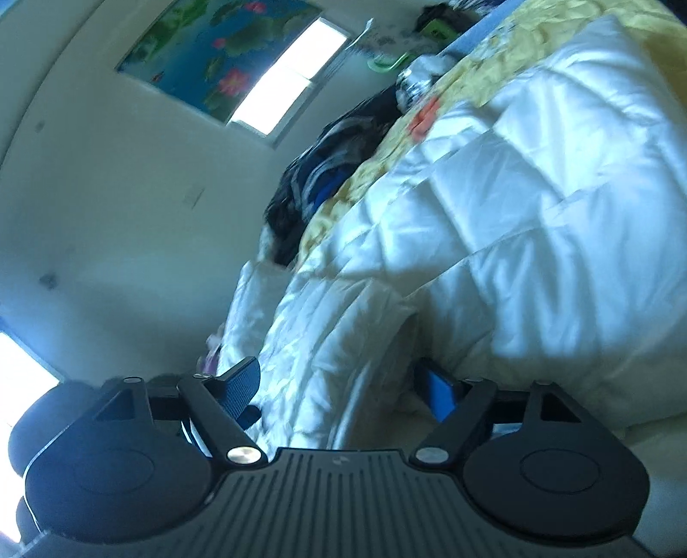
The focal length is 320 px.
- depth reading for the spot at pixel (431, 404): 0.1 m
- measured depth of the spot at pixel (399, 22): 1.9 m
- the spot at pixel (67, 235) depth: 1.8 m
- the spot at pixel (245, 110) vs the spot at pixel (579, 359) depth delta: 1.8 m
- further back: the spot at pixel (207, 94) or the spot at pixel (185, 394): The spot at pixel (207, 94)
